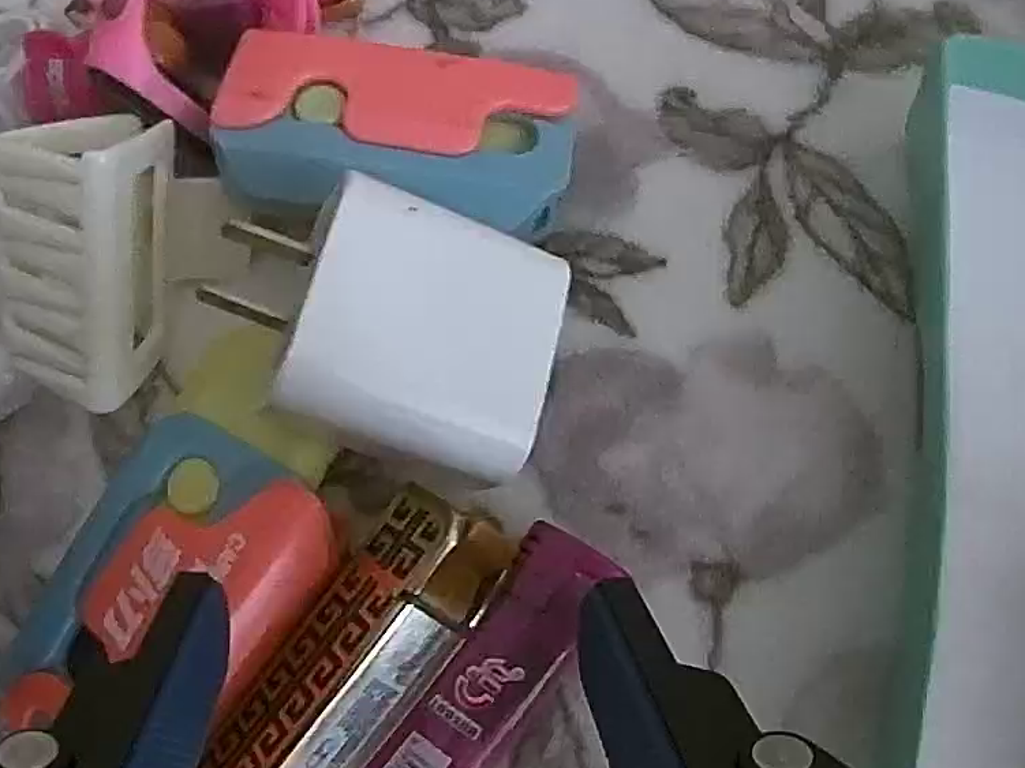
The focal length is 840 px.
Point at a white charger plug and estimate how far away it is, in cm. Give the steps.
Position in the image: (430, 323)
Edges: (338, 433), (434, 205)
Span in pixels = sqrt((434 - 338)^2 + (433 - 205)^2) = 247 px
Real span: about 4.0 cm
Distance from the camera = focal length * real span / span in pixels = 840 * 4.0 / 247 = 13.6 cm
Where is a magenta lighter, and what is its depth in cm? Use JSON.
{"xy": [445, 748], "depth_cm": 12.8}
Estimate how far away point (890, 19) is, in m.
0.17
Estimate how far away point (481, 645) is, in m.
0.13
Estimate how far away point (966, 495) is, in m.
0.13
